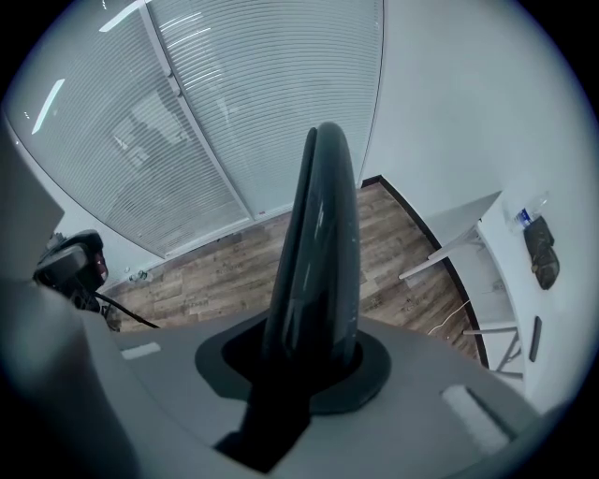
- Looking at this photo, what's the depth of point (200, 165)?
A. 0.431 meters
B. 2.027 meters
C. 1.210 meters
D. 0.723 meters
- D
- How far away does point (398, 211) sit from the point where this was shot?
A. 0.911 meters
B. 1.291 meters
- B
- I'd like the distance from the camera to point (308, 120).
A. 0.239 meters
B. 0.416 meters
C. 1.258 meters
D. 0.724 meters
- D
